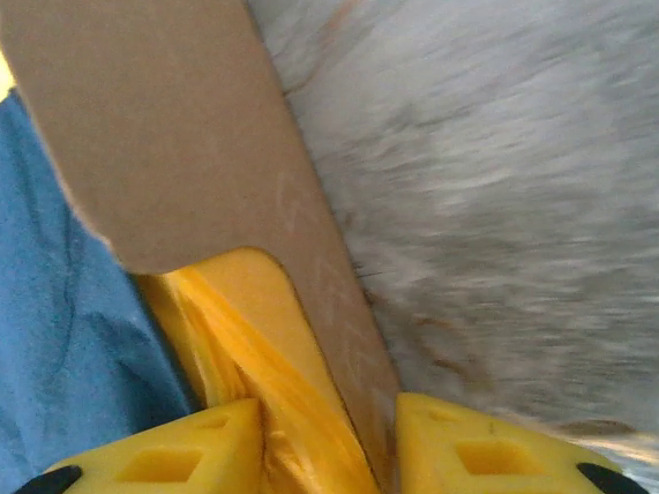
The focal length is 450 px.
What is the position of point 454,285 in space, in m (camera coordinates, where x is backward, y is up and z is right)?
(-0.094, -0.008, 0.026)

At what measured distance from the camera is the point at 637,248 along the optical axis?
0.242ft

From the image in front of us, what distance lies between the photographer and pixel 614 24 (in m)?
0.067

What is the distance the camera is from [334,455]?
87mm

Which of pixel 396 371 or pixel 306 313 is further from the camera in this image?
pixel 396 371

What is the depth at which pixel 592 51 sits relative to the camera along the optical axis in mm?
70

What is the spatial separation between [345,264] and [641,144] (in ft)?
0.194

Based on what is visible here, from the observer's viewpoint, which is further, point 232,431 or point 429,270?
point 429,270

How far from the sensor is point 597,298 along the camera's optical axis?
7.9 centimetres

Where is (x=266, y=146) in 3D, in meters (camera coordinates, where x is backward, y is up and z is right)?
(-0.092, 0.021, -0.013)

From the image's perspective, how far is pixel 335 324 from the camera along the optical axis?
94mm

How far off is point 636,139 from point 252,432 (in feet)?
0.261

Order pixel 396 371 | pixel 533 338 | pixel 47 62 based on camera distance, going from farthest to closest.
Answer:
pixel 396 371 → pixel 533 338 → pixel 47 62

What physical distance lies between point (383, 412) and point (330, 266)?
0.113 feet

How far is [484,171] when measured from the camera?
0.084m

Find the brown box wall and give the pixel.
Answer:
(162,107)

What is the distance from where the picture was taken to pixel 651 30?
6.5 cm

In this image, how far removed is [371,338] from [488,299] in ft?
0.091
